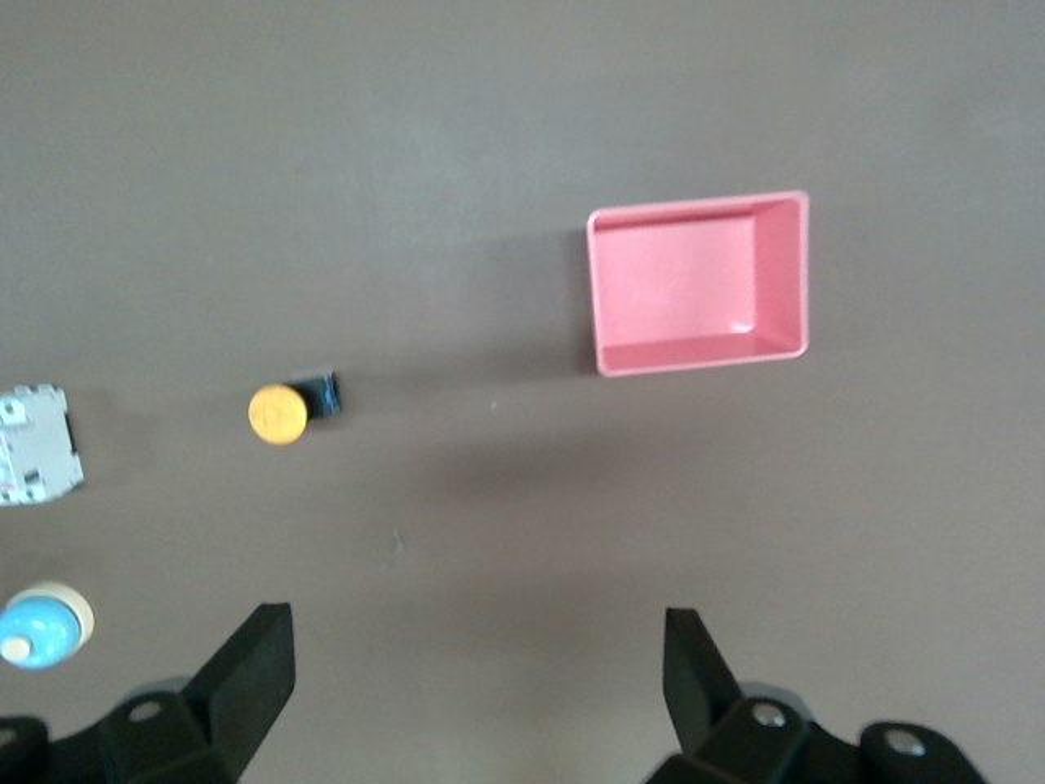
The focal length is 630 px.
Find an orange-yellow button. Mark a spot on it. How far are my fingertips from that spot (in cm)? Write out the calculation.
Where the fingertips would meet: pixel (485, 624), depth ~ 16.4 cm
Orange-yellow button: pixel (278, 412), depth ~ 41.2 cm
Forward = object depth - fingertip depth = 41.2 - 16.4 = 24.8 cm
Right of the fingertips ~ -15.1 cm
Down from the fingertips ~ -4.8 cm
Straight-line distance = sqrt(forward**2 + right**2 + down**2) = sqrt(24.8**2 + (-15.1)**2 + (-4.8)**2) = 29.4 cm
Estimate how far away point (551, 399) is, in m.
0.498
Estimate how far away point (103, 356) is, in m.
0.475
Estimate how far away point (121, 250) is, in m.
0.460
